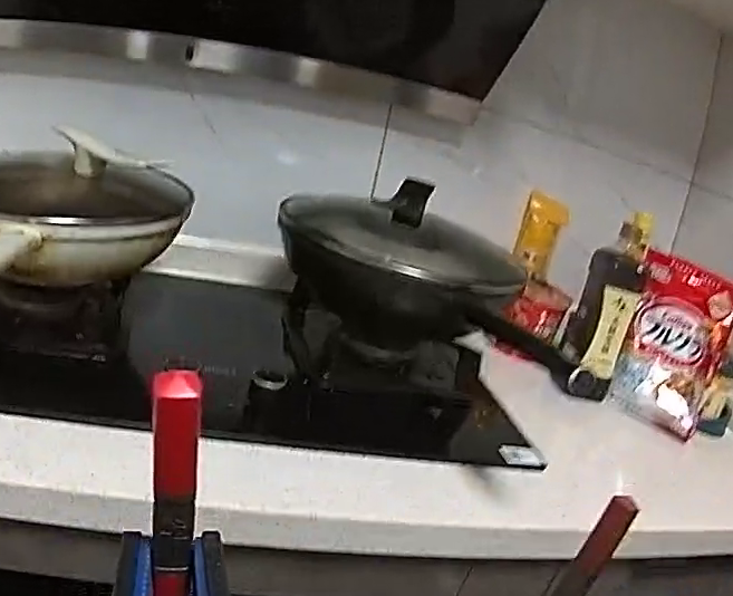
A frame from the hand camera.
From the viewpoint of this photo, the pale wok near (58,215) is 62.7 cm away.
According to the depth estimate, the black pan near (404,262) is 73.9 cm from the camera.
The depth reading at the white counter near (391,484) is 66.0 cm.
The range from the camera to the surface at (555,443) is 85.1 cm.
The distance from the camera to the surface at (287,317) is 95.5 cm.
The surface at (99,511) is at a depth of 52.4 cm.
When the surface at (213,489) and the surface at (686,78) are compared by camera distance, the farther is the surface at (686,78).
